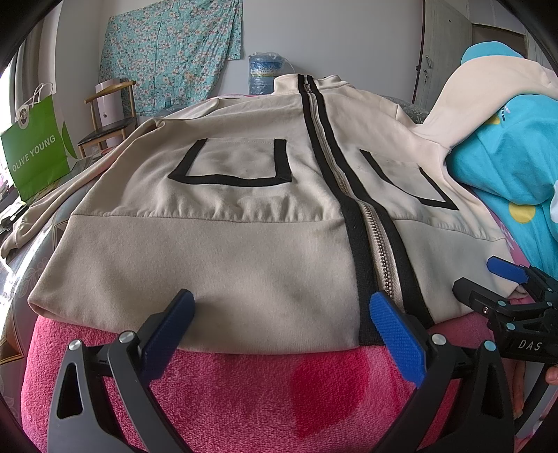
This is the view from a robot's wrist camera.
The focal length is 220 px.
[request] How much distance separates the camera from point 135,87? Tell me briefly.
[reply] In camera coordinates, point 135,87 has a depth of 49.9 inches.
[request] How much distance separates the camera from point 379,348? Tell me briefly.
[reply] In camera coordinates, point 379,348 has a depth of 4.1 inches.
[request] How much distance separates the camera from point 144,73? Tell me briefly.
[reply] In camera coordinates, point 144,73 has a depth of 47.5 inches.
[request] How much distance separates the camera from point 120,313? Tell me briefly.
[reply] In camera coordinates, point 120,313 has a depth of 3.9 inches.
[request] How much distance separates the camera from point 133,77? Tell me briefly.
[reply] In camera coordinates, point 133,77 has a depth of 47.1 inches.
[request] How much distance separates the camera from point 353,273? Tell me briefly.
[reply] In camera coordinates, point 353,273 has a depth of 5.4 inches.
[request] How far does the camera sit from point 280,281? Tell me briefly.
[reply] Relative to the camera, point 280,281 sits at a depth of 5.0 inches.
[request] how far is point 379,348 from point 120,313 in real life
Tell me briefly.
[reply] The actual distance between point 120,313 and point 379,348 is close to 6.2 inches.
